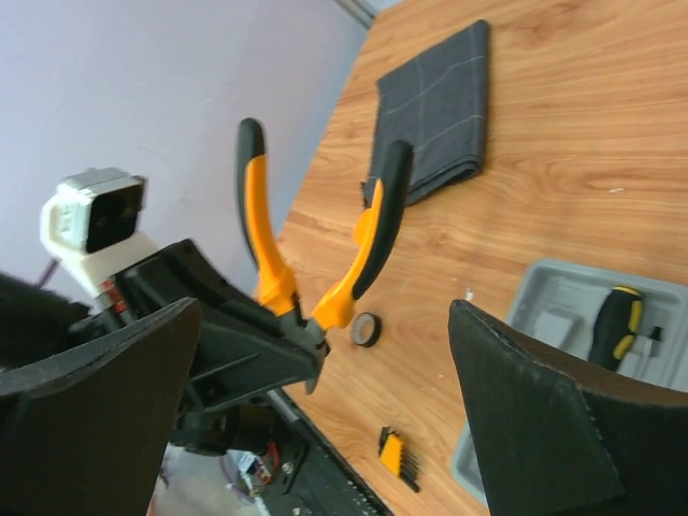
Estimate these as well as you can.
Numbering the items starting from the image's left edge, which gets number 1, the pliers near (x=376, y=230) or the screwdriver near (x=617, y=323)? the pliers
If the pliers near (x=376, y=230) slid steadily leftward across the picture while the screwdriver near (x=617, y=323) stayed put, would their side-to-side gap shrink at first? no
